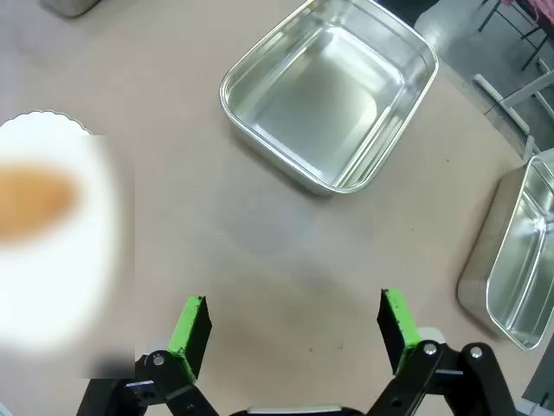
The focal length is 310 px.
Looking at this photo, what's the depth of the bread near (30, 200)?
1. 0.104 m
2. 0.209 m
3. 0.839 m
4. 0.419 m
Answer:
2
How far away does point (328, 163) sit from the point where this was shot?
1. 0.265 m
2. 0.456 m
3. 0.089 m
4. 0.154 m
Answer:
1
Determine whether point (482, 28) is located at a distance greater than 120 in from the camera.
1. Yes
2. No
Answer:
2
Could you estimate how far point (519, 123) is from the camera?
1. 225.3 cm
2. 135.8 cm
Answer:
2
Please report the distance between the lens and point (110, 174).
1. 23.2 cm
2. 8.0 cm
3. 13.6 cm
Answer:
1
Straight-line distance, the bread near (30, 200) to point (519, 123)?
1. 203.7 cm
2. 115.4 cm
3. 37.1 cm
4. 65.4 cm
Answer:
1
